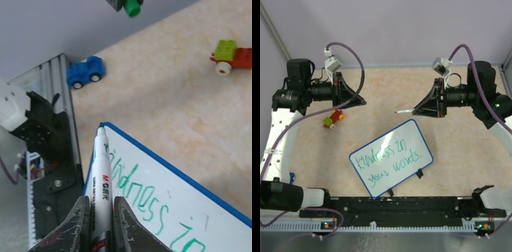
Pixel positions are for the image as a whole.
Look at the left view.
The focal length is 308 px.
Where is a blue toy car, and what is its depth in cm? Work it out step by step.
Position in the image: (85, 72)
Endpoints: (67, 79), (103, 64)
Apparent size = √((103 - 67)² + (79 - 64)²) = 39 px
Actual size ≈ 9.5 cm
Distance from the camera = focal length · actual size / apparent size = 308 · 9.5 / 39 = 75.0 cm
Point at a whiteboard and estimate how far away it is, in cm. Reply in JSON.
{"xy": [216, 226], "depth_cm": 32.0}
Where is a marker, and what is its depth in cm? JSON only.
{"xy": [101, 172], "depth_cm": 14.7}
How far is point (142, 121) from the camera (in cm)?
61.9
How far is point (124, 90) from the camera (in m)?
0.679
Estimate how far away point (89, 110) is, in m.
0.696
